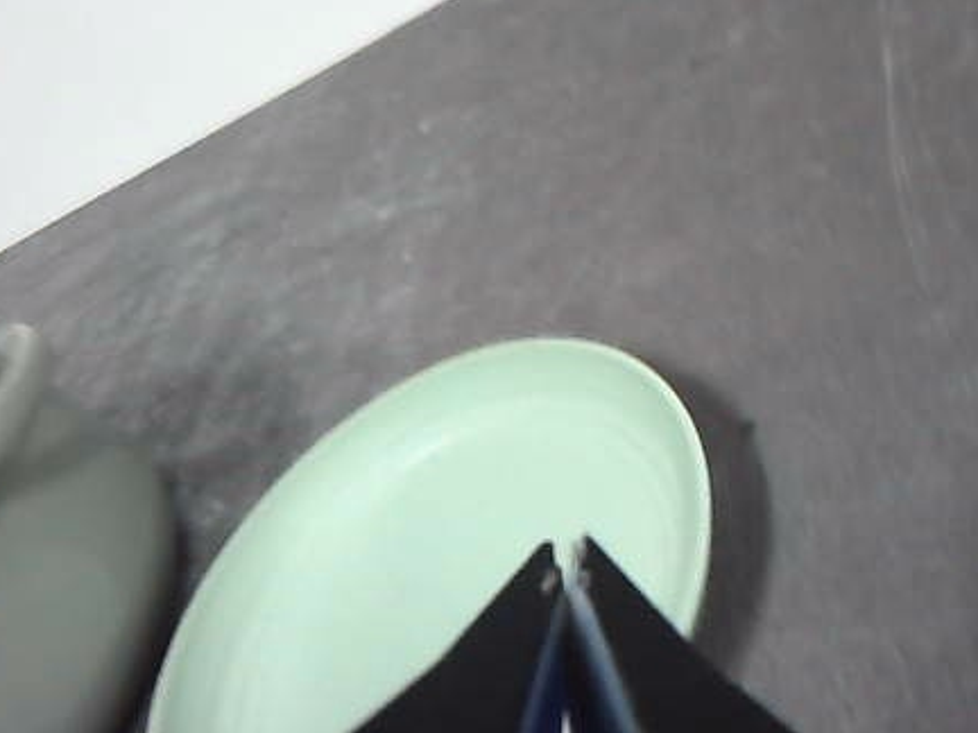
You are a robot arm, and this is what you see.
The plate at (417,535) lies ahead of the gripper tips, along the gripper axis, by 8 in.
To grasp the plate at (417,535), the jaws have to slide left.
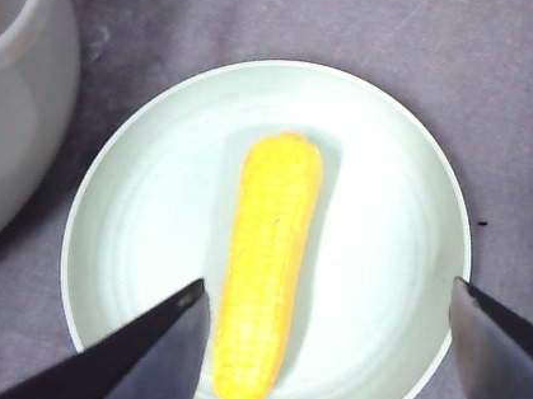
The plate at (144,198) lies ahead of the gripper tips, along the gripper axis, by 7 in.
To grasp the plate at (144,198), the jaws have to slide left.
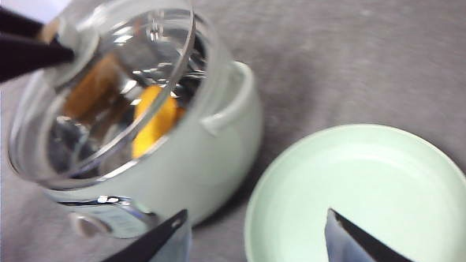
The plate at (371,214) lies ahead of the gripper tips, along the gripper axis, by 7 in.
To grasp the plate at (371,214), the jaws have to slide right.
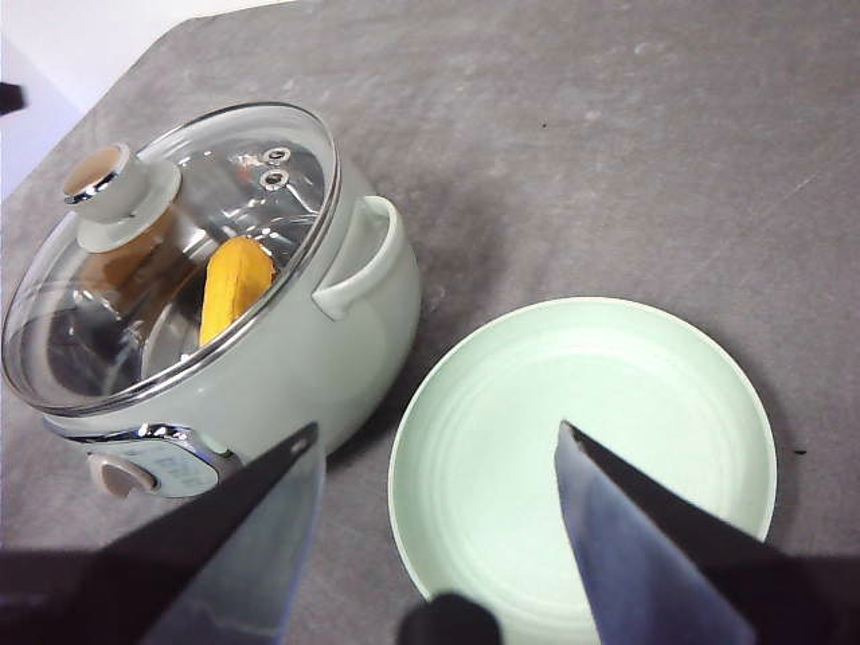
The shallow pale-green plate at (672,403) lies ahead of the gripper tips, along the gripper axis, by 7 in.
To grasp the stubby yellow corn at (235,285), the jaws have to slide left.
